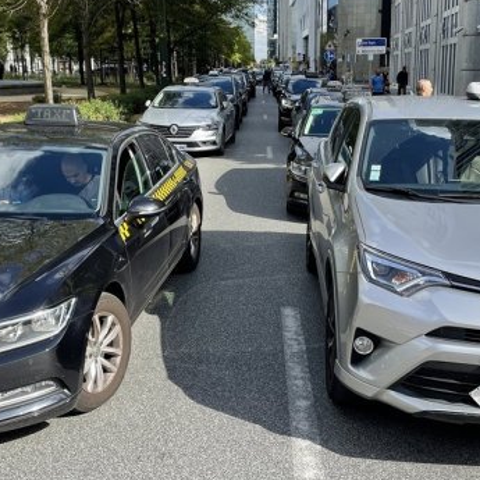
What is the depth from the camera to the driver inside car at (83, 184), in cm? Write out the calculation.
Opposite edges: (62, 158), (97, 206)
Physical span across the line of sight ≈ 40.6 cm
Span in the image = √((97 − 62)² + (206 − 158)²) = 59 px
Focal length ≈ 740 px
Depth = focal length × physical span / span in the image = 740 × 40.6 / 59 = 509.2 cm
